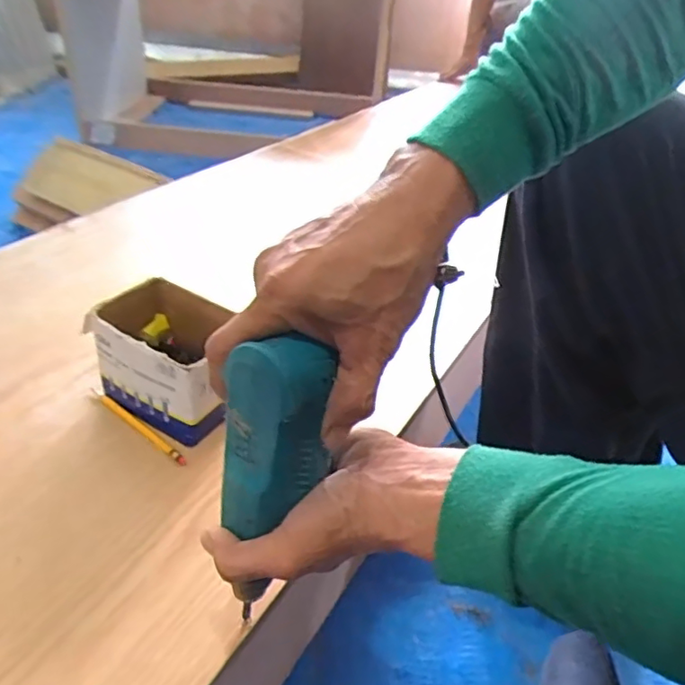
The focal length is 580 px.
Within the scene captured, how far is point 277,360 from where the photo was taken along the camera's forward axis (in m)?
0.295

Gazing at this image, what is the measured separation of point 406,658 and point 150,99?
6.276ft

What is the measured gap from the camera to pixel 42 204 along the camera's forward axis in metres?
1.155

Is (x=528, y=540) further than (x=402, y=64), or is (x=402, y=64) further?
(x=402, y=64)

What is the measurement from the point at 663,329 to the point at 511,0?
2051 millimetres

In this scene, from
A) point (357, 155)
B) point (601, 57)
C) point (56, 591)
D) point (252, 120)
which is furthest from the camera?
point (252, 120)

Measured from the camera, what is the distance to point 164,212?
1.030 metres

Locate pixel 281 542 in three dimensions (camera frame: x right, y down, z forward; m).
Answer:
(-0.035, 0.116, 0.336)

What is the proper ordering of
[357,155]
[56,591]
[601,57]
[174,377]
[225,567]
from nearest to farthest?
1. [601,57]
2. [225,567]
3. [56,591]
4. [174,377]
5. [357,155]

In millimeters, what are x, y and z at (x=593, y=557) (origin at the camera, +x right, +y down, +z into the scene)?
(108, 93, 251)

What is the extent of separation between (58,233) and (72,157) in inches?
14.42

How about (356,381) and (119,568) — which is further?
(119,568)

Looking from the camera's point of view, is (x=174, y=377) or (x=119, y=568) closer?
(x=119, y=568)

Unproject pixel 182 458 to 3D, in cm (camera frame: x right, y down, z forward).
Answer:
(-15.3, 11.1, 55.5)

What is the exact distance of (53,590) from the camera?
0.448 metres

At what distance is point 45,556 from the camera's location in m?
0.466

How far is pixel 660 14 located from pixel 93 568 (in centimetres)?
53.1

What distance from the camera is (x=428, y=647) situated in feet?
1.998

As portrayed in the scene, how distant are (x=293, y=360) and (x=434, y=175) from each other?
0.123 meters

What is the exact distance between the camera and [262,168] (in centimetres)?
118.8

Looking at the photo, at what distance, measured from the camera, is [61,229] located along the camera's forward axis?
0.843 meters

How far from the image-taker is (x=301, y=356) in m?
0.307

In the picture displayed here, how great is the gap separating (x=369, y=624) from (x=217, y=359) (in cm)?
43.1
